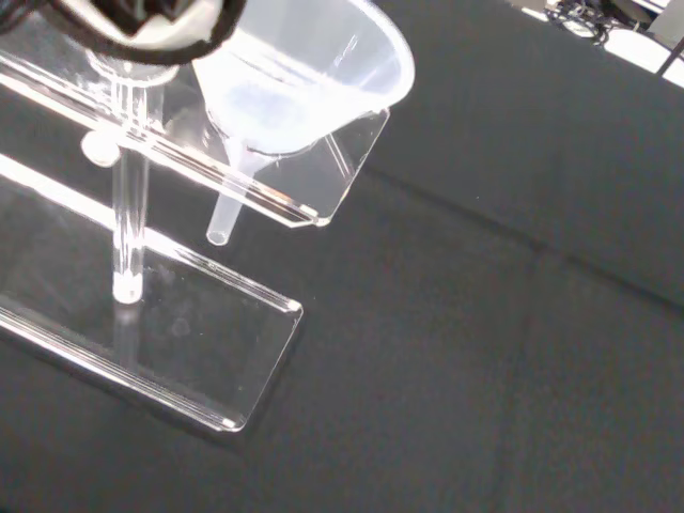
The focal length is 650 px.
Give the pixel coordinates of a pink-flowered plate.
not in frame
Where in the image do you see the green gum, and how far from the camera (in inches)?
not in this picture
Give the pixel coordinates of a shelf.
330,181
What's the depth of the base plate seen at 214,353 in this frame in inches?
about 15.7 inches
